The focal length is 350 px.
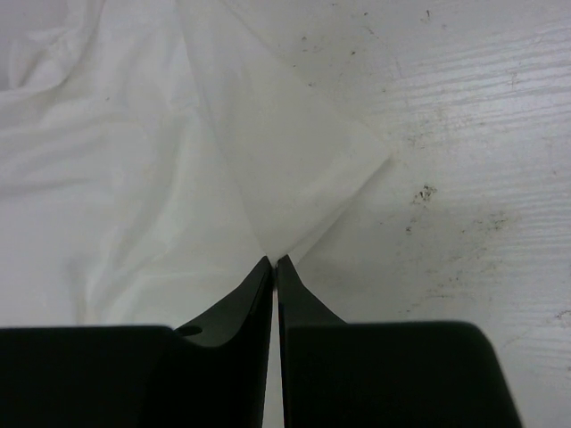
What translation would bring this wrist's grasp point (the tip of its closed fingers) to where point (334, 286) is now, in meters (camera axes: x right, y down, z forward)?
(0.030, 0.017, 0.035)

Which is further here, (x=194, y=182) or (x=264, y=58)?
(x=194, y=182)

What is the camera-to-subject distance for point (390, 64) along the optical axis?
162mm

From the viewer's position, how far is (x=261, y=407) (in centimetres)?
9.4

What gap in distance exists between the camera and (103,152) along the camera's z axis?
0.236 meters

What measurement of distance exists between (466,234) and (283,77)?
0.118m

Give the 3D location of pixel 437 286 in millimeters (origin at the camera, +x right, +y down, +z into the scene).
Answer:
(71, 33, 164)

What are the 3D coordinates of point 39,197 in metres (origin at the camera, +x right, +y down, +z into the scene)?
(-0.190, -0.015, 0.266)

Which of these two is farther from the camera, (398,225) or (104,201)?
(104,201)

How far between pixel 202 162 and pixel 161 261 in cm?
7.2

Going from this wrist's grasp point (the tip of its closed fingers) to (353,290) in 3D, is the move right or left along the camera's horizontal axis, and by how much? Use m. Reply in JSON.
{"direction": "right", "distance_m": 0.039}

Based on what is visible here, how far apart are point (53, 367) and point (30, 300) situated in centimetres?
31.9

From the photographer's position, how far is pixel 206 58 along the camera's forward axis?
0.198m

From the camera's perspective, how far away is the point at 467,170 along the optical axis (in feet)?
0.506

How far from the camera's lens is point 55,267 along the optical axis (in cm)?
26.7

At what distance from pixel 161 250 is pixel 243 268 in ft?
0.201

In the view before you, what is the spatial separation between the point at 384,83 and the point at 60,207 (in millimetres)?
242

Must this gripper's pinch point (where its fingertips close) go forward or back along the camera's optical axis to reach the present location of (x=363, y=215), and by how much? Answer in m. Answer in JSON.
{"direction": "forward", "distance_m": 0.025}

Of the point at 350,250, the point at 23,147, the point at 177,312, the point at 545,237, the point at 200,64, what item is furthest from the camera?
the point at 23,147

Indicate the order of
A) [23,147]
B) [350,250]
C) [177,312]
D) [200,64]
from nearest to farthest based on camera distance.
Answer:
[350,250] → [200,64] → [177,312] → [23,147]

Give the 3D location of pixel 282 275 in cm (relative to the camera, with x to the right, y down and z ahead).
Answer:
(-0.2, 2.0, 11.8)

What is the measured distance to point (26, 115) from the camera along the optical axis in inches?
10.09

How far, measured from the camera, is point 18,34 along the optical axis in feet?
0.844

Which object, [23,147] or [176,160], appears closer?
[176,160]

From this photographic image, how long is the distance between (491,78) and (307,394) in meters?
0.162

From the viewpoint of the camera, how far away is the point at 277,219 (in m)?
0.192

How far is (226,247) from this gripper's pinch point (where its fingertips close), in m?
0.066
